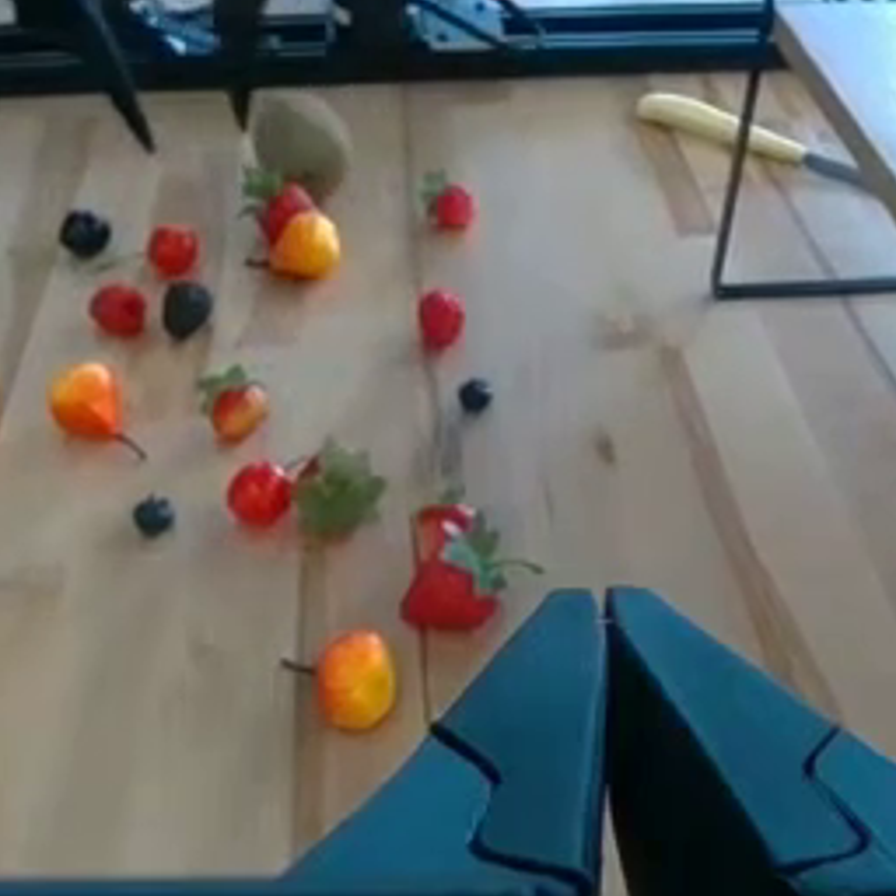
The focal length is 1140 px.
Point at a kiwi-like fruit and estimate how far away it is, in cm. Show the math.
Pixel: (302, 134)
Edge pixels: (253, 113), (349, 164)
Size in the image = √((349 − 253)² + (164 − 113)²) = 109 px
Real size ≈ 5.9 cm
Distance = focal length × real size / size in the image = 1140 × 5.9 / 109 = 61.7 cm
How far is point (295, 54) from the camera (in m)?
0.732
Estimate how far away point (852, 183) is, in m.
0.654
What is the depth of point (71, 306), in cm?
55.5
